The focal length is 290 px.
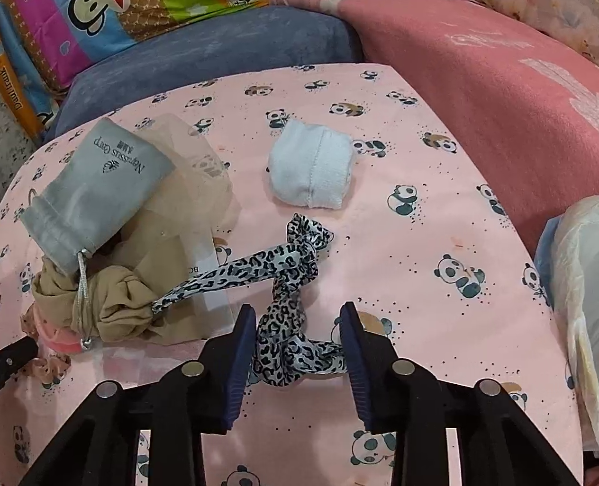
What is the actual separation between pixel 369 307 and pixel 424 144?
0.171m

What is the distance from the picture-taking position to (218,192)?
230 mm

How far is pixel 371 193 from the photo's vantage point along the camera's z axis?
217mm

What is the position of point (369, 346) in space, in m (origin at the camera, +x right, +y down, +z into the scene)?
(0.022, 0.033, 0.088)

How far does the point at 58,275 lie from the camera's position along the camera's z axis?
4.70 inches

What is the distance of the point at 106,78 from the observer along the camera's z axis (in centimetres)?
47.2

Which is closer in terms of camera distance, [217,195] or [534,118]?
[217,195]

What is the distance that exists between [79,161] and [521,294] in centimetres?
31.1

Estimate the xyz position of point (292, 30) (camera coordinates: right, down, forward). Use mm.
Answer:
(-15, -478, 537)

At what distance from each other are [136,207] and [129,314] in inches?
2.47

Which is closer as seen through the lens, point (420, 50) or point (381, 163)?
point (381, 163)

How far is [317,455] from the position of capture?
0.406 ft

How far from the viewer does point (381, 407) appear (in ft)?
0.214

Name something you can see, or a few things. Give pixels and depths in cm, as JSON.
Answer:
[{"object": "white sock ball", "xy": [311, 168], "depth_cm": 18.2}, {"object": "blue-grey cushion", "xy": [213, 45], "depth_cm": 51.6}, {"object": "grey pouch", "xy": [94, 191], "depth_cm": 14.3}, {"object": "pink blanket", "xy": [509, 78], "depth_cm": 27.7}, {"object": "leopard-print ribbon", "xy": [287, 302], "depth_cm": 14.3}, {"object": "tan cloth", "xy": [117, 297], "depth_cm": 12.6}]

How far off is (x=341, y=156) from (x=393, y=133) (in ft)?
0.368

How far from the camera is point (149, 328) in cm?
13.9

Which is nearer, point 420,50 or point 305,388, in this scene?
point 305,388

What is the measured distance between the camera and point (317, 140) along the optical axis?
0.183m
